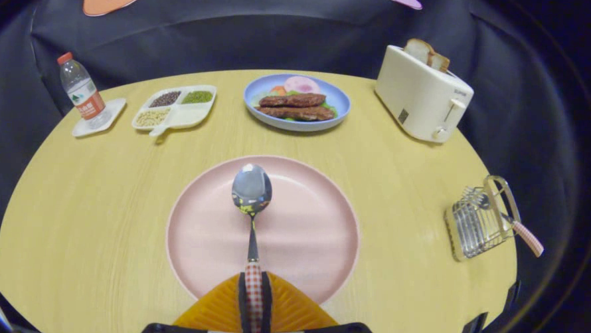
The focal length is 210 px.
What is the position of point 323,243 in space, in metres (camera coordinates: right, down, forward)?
(0.033, 0.093, 0.215)

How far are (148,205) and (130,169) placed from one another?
0.091 meters

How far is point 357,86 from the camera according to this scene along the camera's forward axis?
1.799 ft

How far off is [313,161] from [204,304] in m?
0.260

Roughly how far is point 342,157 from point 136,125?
1.205 feet

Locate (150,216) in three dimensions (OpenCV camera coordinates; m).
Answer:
(-0.175, 0.067, 0.210)

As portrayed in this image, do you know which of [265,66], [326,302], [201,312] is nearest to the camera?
[201,312]

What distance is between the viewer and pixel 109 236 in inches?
6.92

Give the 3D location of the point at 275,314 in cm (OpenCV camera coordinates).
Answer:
(-0.6, 8.2, 8.1)

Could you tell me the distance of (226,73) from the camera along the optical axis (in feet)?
1.709

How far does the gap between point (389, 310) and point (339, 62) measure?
2.520 feet

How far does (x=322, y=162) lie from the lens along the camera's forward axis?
0.315 meters

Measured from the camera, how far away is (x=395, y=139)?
393 mm

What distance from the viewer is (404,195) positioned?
292 millimetres

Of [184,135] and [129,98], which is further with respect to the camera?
[129,98]

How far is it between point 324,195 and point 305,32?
0.614 meters

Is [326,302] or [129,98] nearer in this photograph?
[326,302]

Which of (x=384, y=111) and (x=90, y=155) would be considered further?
(x=384, y=111)

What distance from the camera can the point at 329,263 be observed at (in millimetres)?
197

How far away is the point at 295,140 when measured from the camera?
0.345 metres

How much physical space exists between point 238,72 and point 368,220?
0.533 meters

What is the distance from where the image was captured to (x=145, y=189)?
23.5 cm

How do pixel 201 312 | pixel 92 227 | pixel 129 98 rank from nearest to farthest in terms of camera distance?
pixel 201 312 < pixel 92 227 < pixel 129 98
